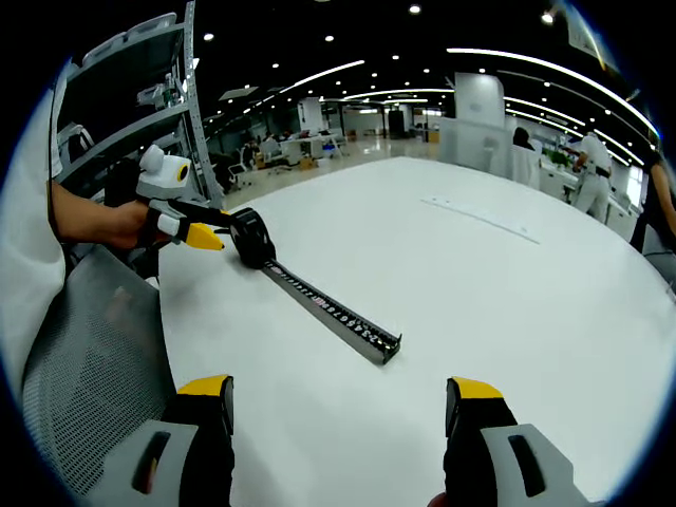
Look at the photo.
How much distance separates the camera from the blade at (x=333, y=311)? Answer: 9.2 inches.
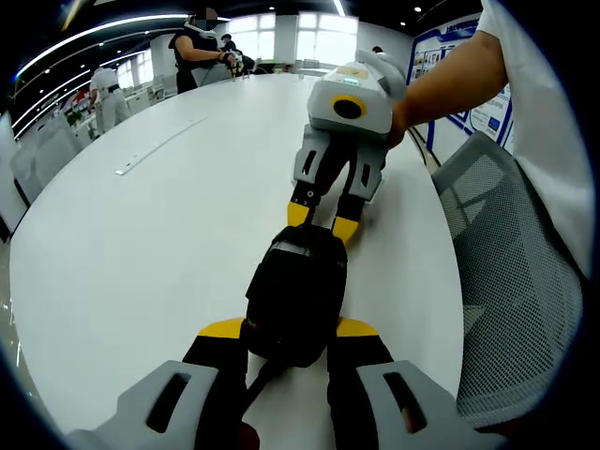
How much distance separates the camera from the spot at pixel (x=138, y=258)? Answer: 6.6 inches.
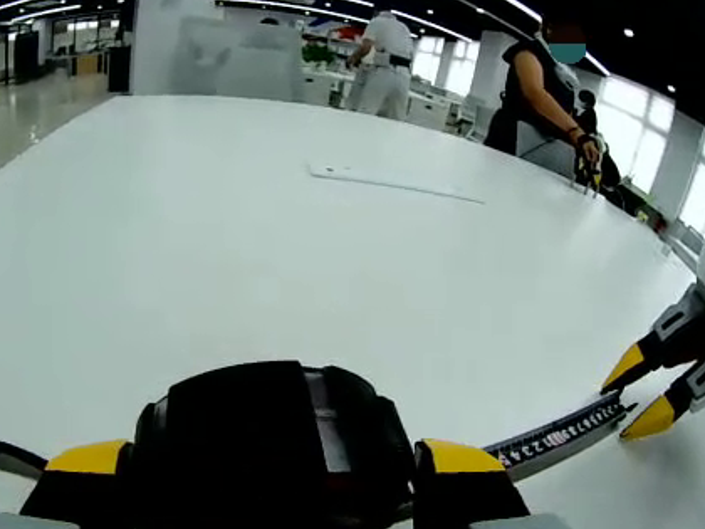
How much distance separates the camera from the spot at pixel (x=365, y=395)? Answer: 3.4 inches.
